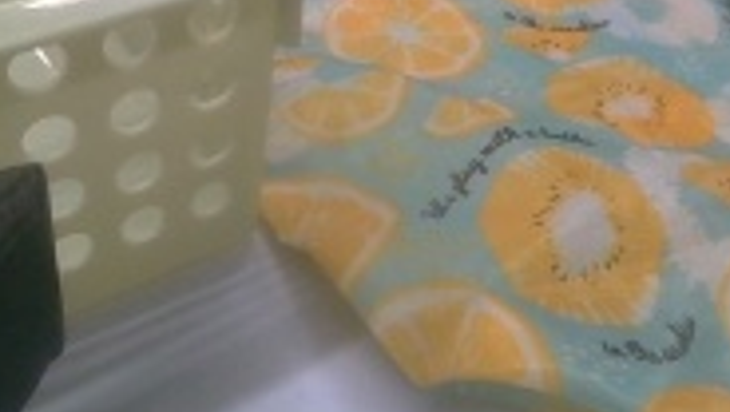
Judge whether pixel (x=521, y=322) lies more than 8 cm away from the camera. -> Yep.
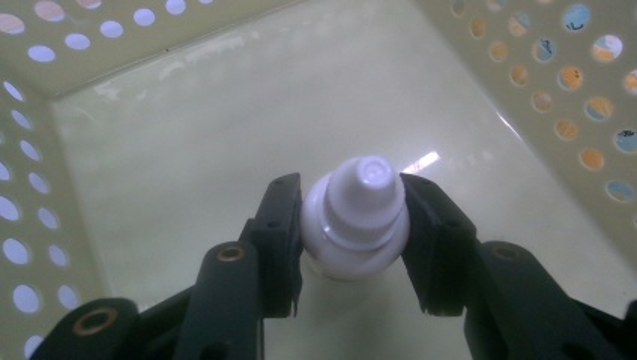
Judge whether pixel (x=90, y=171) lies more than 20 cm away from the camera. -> Nope.
